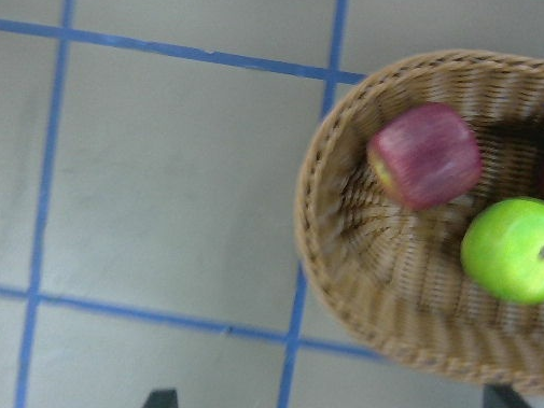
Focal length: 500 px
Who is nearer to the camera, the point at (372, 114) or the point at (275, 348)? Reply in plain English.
The point at (372, 114).

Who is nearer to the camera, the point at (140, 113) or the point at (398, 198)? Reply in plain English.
The point at (398, 198).

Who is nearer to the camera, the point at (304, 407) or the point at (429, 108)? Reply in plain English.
The point at (429, 108).

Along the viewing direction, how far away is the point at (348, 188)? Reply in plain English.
Estimated at 42.6 centimeters.

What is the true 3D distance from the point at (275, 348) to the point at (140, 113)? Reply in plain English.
I'd say 24.0 centimeters.

